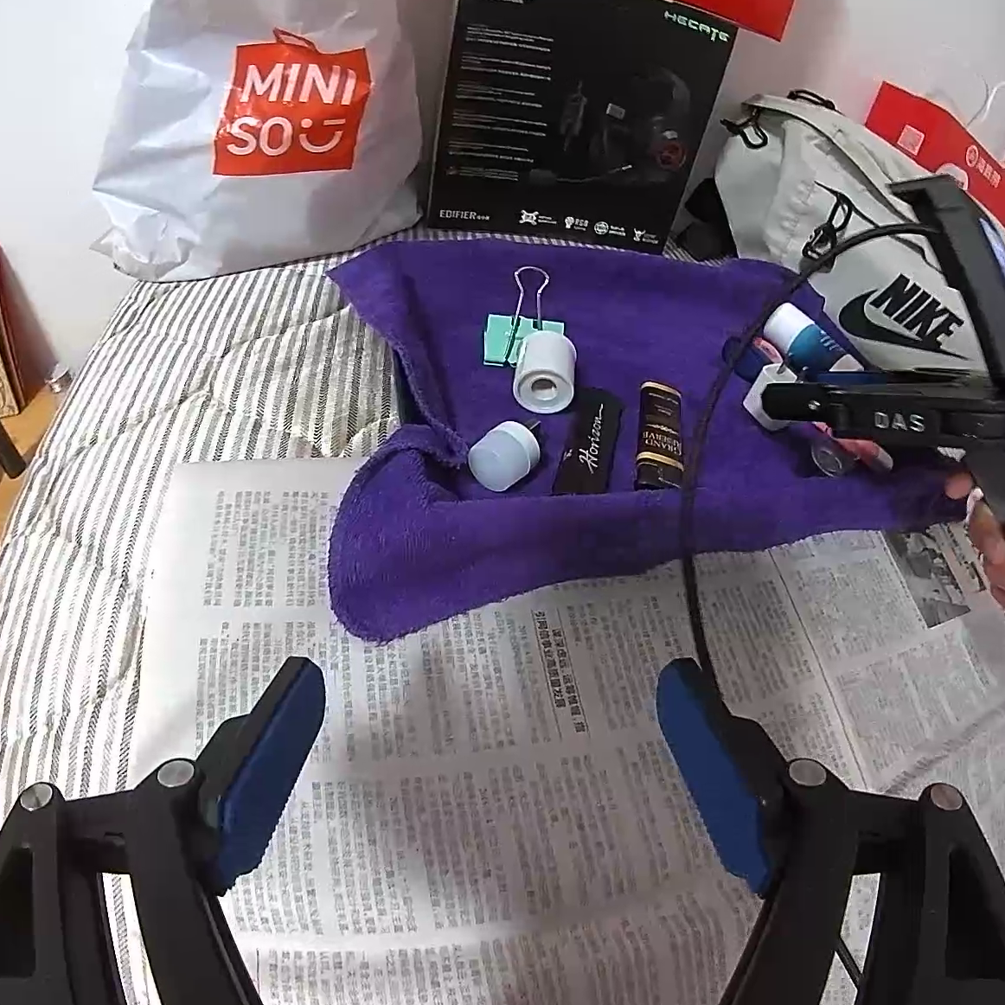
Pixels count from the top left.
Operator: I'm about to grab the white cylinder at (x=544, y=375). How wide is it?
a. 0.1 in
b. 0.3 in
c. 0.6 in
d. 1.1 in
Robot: d
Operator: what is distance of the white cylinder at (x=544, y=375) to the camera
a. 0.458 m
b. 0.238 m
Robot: b
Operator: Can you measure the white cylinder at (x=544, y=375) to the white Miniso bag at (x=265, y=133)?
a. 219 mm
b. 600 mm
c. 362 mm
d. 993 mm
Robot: a
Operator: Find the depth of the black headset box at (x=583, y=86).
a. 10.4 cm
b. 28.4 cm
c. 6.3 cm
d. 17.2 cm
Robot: b
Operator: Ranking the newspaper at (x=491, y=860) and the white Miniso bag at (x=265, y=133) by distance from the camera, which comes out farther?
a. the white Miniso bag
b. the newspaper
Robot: a
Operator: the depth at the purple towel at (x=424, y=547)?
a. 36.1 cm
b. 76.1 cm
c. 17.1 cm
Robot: c
